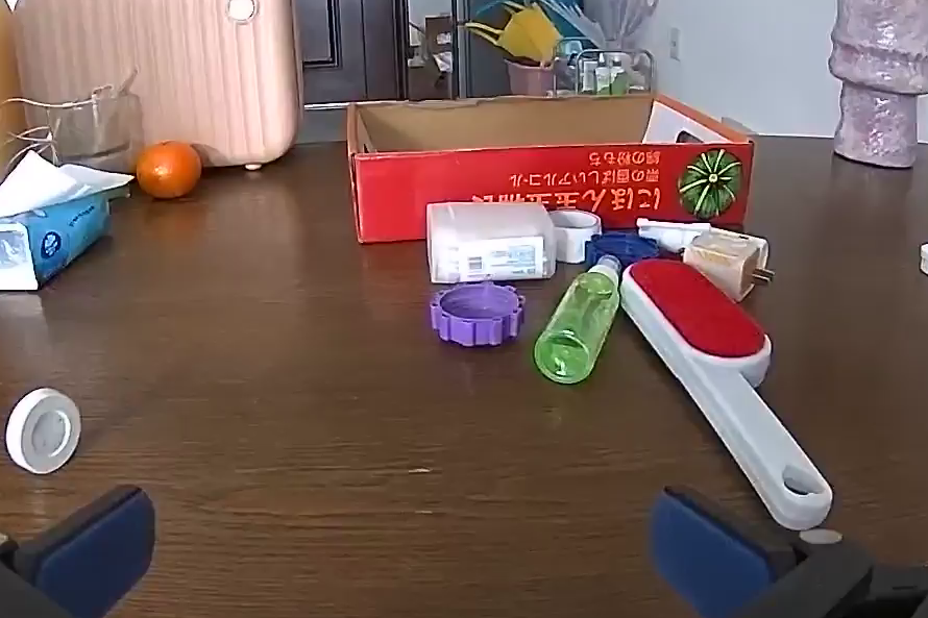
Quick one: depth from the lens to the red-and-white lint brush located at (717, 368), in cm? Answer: 36.5
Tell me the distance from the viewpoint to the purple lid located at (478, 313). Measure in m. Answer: 0.462
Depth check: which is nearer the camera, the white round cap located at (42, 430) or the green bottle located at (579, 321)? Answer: white round cap
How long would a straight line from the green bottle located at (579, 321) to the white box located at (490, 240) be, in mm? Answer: 114
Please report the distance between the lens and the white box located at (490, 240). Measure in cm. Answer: 50.6
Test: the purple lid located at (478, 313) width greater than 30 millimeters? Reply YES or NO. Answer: YES
